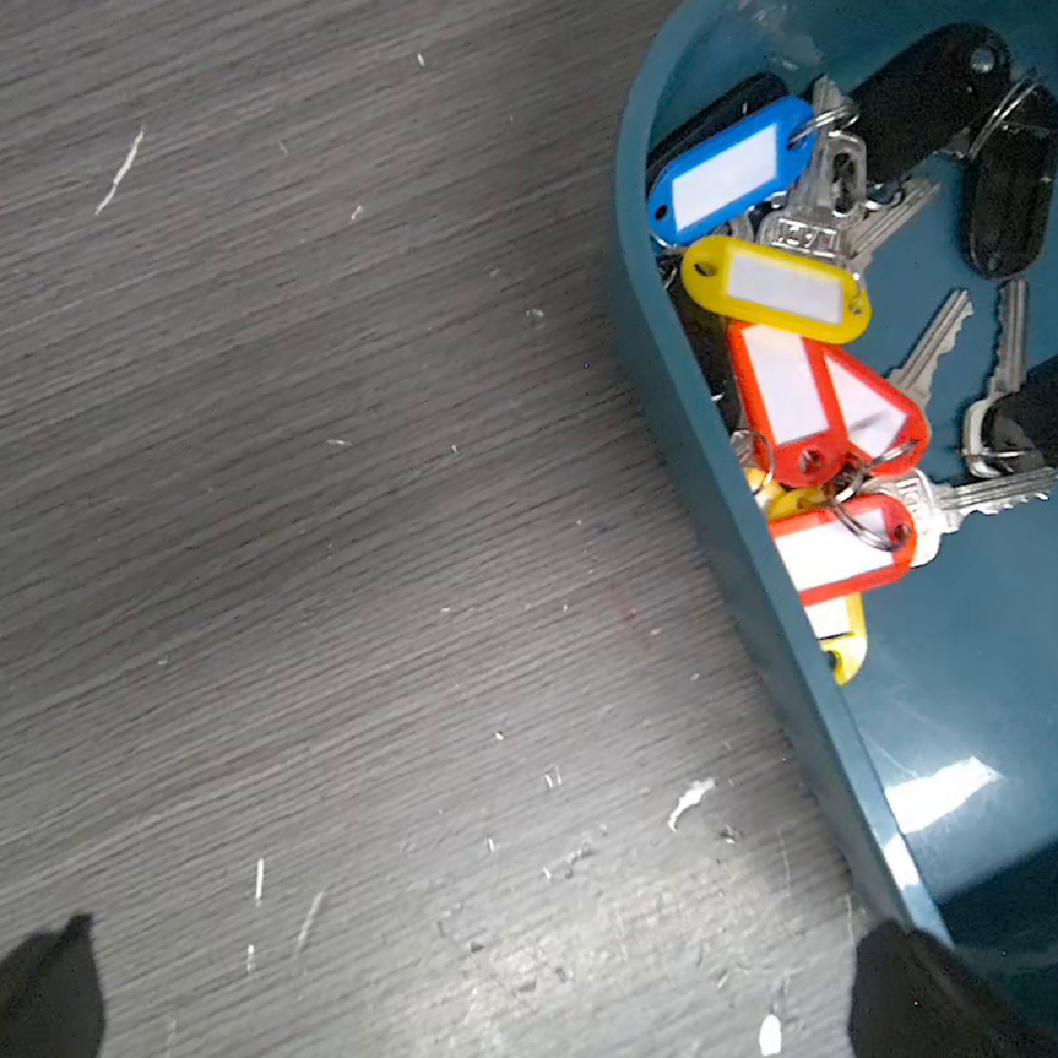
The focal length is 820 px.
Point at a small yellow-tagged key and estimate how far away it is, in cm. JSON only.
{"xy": [761, 286], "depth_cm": 20.5}
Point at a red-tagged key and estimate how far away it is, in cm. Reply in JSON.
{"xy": [777, 368], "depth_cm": 21.0}
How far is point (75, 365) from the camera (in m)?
0.211
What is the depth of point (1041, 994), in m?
0.201
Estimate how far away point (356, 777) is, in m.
0.211
